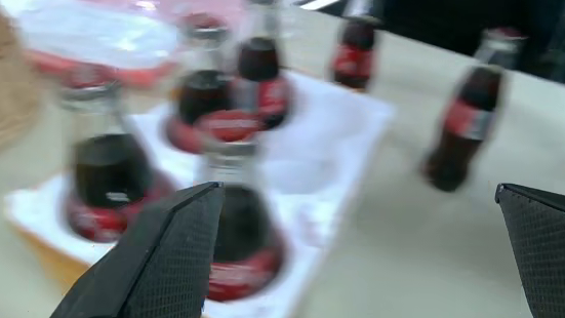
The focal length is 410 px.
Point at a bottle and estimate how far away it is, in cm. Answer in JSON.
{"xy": [469, 122], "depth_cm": 38.9}
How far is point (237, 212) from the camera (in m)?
0.198
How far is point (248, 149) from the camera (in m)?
0.180
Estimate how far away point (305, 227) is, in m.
0.247
